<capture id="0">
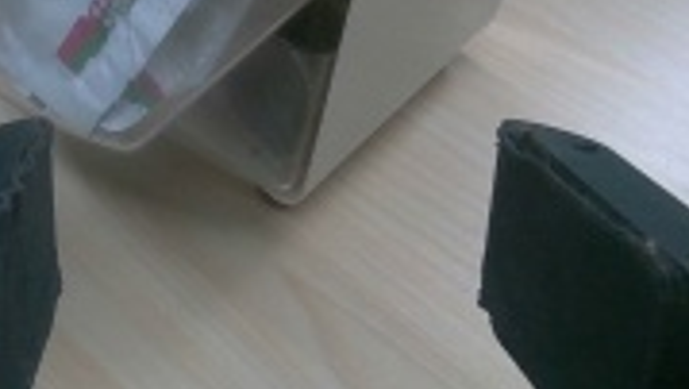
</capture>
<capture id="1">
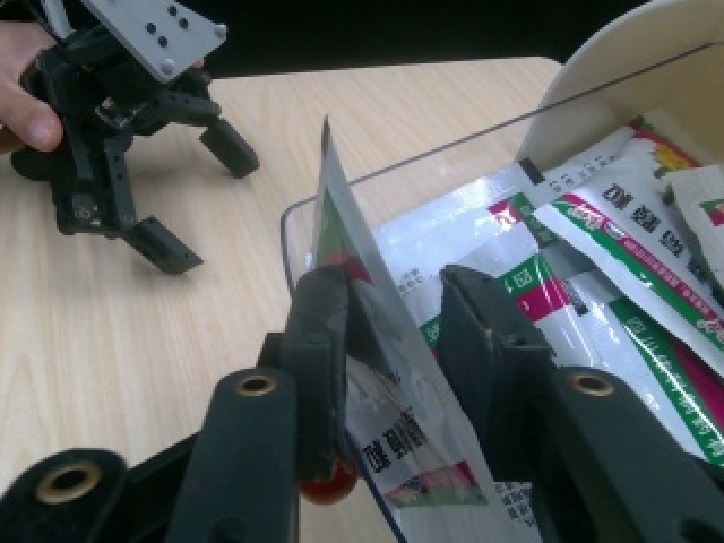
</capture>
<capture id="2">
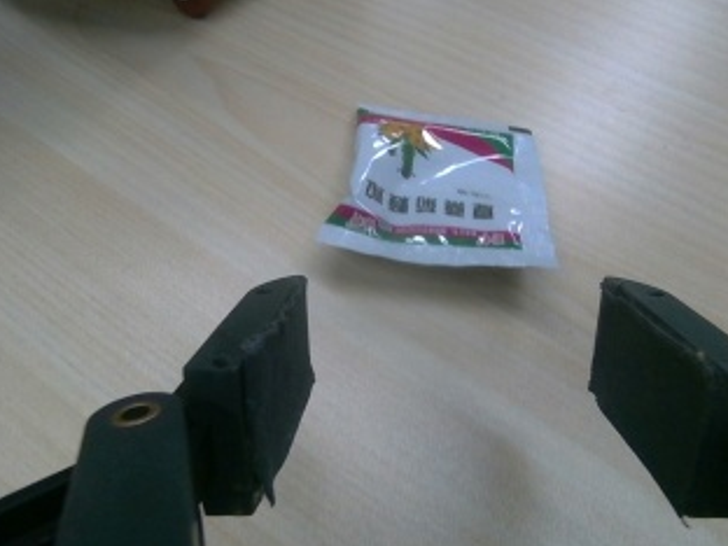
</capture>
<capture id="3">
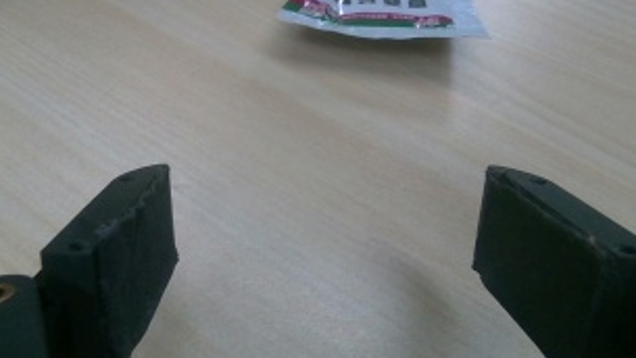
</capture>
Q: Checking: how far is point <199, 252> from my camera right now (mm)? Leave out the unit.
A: 120
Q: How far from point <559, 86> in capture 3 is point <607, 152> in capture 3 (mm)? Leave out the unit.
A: 29
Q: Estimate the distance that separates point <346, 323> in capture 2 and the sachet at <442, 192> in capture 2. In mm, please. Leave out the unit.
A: 53
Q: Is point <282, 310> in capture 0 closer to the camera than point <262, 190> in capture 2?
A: no
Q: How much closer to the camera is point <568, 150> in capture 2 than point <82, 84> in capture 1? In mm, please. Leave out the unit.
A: 42
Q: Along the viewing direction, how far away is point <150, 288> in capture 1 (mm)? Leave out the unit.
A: 278
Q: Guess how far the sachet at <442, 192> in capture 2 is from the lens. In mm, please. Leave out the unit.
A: 165
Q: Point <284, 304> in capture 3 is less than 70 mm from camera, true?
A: no
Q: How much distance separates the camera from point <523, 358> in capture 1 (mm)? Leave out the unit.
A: 75
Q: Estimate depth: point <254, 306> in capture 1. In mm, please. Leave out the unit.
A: 281
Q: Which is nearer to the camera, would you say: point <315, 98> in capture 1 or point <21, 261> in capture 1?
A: point <21, 261> in capture 1
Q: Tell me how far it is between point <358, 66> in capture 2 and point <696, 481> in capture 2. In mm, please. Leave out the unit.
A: 198
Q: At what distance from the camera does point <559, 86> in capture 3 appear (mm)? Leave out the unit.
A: 169
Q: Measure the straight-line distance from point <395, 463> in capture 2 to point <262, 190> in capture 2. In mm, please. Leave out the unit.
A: 101
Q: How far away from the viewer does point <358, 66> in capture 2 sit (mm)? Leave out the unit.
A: 218
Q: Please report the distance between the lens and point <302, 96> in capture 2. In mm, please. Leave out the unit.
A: 205
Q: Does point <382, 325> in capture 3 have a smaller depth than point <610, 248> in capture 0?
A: no
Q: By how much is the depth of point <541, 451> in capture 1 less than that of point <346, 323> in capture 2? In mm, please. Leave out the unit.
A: 78
